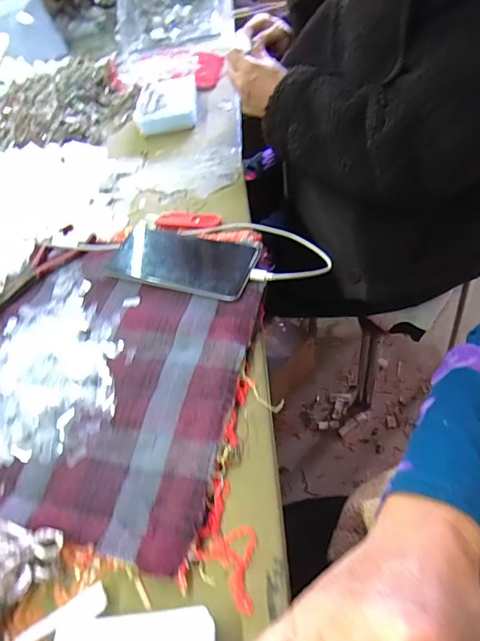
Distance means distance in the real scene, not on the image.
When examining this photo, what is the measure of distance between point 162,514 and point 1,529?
11.3cm

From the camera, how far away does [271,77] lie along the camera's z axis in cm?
60.3

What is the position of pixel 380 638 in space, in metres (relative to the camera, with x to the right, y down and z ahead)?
(0.053, 0.119, 0.163)

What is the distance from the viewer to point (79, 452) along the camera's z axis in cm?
34.8

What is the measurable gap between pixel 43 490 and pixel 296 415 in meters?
0.905

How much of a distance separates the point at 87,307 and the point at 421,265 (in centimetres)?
47.5

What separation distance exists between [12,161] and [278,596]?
0.665m

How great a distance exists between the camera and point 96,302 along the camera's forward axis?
45.4cm

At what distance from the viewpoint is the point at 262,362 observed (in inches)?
15.32

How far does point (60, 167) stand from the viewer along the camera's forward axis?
25.50 inches

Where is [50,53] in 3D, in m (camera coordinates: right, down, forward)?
(-0.468, -0.660, 1.070)

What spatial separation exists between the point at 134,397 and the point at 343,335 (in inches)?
39.50

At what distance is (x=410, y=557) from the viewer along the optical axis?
204mm

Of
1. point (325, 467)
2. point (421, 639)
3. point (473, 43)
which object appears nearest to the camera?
point (421, 639)

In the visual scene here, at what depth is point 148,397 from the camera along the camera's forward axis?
37.0cm

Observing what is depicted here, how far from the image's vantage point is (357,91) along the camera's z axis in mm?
538

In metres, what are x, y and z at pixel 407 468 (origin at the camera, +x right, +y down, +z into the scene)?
(0.102, 0.090, 0.264)

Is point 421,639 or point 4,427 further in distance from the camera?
point 4,427

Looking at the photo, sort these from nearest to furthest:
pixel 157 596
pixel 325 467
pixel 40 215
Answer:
pixel 157 596 < pixel 40 215 < pixel 325 467

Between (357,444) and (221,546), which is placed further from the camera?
(357,444)

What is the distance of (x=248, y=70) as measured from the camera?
0.598m

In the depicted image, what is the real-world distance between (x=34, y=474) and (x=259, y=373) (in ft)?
0.651
